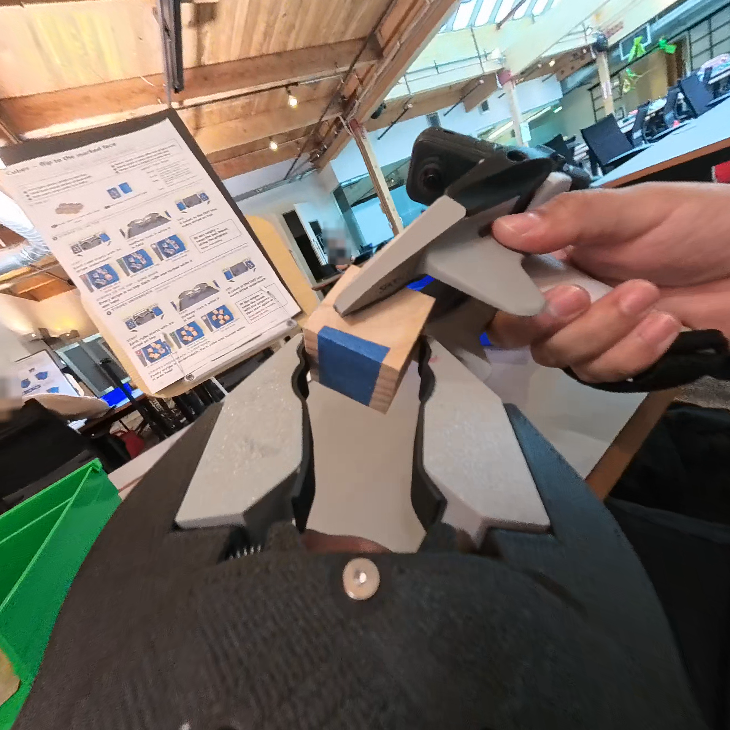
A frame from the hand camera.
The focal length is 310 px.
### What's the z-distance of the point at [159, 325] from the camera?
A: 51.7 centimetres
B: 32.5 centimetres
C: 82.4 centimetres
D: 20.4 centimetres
A

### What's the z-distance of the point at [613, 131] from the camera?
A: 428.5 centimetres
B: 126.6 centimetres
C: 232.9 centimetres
C

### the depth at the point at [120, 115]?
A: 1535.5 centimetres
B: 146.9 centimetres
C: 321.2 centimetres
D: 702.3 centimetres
C

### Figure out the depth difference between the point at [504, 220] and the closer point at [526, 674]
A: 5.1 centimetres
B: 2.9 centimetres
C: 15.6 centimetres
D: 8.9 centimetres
D

